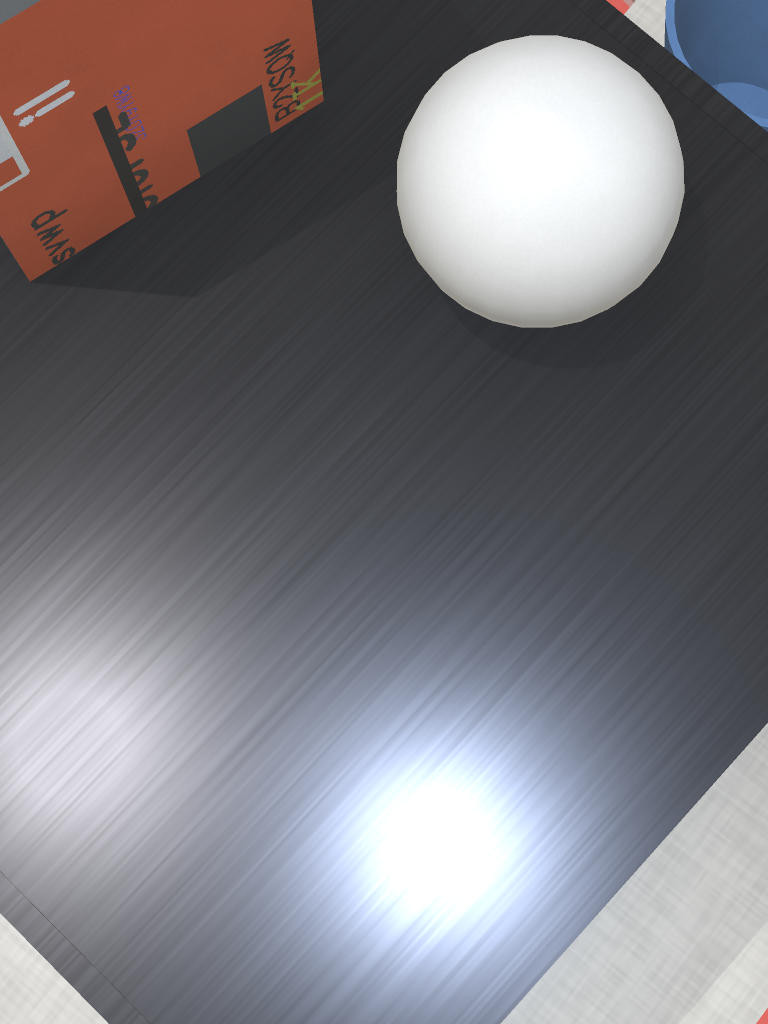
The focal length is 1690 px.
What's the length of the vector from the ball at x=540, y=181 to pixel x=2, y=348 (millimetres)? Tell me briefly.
146 millimeters
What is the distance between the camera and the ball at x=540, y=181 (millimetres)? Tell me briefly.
361 millimeters.
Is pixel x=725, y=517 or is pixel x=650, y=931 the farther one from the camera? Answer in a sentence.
Pixel x=650, y=931 is further away.
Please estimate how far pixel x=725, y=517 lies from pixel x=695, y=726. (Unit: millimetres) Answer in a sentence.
I'd say 51 millimeters.
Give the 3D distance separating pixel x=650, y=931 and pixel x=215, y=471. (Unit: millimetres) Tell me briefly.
289 millimeters
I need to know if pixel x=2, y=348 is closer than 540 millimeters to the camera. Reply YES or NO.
YES.
